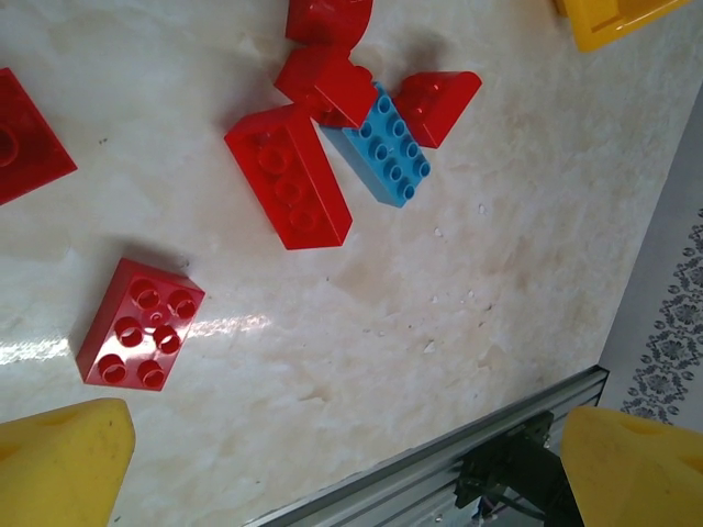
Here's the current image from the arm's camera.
From where this photo was taken, how far away is the red square brick near <140, 324>? Tell me briefly. -> Maybe 170 millimeters.
From this vantage point, how far off is the long red brick near <288, 176>? Tell me briefly. -> Maybe 188 millimeters.
Which is nearer in depth, the blue brick near <387, 148> or the spot at pixel <506, 303>? Tell me briefly. -> The blue brick near <387, 148>.
